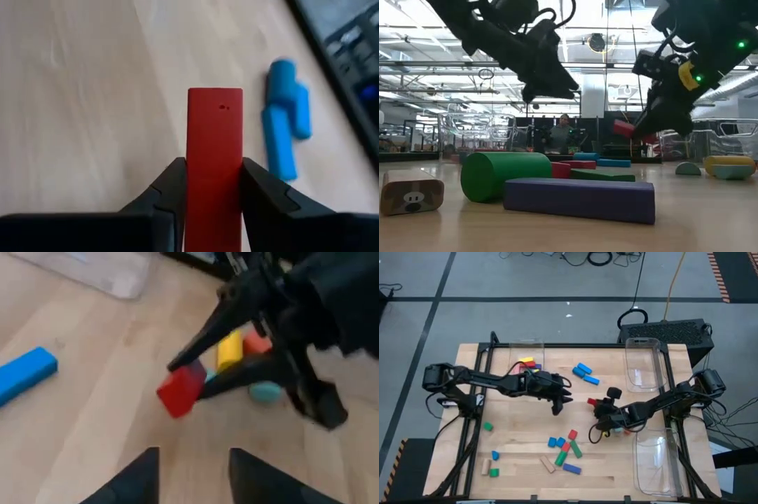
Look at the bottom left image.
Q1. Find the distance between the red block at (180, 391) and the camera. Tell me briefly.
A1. That's 8.1 inches.

